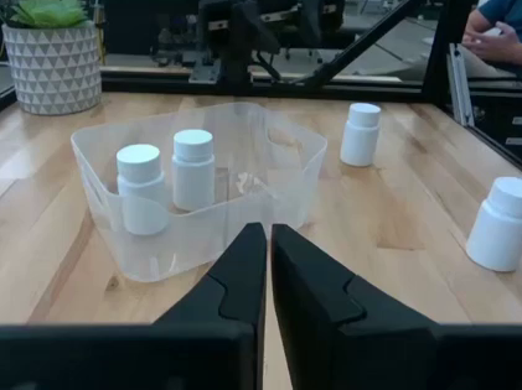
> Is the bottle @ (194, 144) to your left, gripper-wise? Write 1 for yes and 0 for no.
1
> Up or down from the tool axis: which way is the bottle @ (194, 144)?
Down
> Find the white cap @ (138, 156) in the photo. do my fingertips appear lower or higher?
Lower
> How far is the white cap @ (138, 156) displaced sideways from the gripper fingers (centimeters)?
Left: 8.6 cm
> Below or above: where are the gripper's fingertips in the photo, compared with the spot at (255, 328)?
Above
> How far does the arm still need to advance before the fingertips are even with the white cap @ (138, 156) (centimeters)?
21.1 cm
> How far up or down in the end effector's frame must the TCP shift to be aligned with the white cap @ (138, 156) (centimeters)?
Down: 4.3 cm
